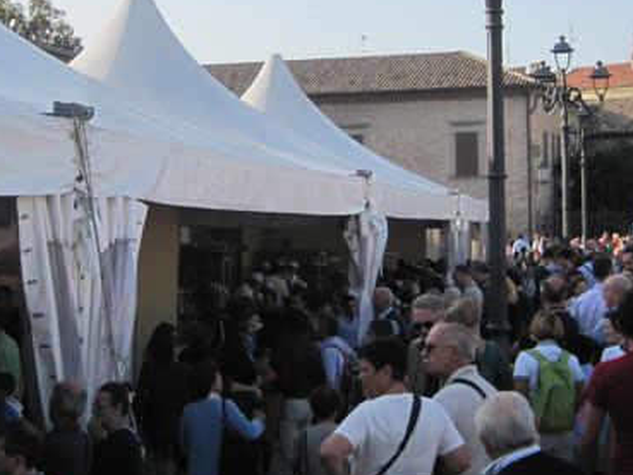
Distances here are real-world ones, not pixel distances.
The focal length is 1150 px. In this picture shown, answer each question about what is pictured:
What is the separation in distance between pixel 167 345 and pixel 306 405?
1693 mm

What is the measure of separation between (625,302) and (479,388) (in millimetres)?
703

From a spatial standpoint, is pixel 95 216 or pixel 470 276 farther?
pixel 470 276

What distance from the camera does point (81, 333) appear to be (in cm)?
598

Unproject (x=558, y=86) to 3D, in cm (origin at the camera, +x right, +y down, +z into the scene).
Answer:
(474, -297, 2268)

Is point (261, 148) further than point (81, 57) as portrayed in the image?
No

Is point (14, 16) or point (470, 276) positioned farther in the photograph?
point (14, 16)

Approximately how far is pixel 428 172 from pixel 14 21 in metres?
19.0

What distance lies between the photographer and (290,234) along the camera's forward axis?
1825 centimetres

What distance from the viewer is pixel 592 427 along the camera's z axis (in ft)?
15.8

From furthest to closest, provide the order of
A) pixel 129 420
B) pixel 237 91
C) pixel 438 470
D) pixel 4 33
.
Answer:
1. pixel 237 91
2. pixel 4 33
3. pixel 129 420
4. pixel 438 470

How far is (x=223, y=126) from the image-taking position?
11.8 m

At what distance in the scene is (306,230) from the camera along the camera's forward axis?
18.2m

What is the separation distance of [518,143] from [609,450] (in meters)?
42.1

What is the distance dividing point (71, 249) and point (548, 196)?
44.9m

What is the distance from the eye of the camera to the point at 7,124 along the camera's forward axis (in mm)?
5343

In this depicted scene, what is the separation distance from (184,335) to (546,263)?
9032mm

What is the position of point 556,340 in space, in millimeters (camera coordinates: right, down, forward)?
(1275, 543, 6244)

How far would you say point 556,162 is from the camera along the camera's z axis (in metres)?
51.0

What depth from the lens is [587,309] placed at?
9.16 meters

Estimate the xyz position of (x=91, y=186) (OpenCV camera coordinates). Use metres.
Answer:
(-1.18, -0.27, 6.00)

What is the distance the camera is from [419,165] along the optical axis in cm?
4936

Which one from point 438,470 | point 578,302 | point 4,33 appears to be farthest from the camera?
point 578,302
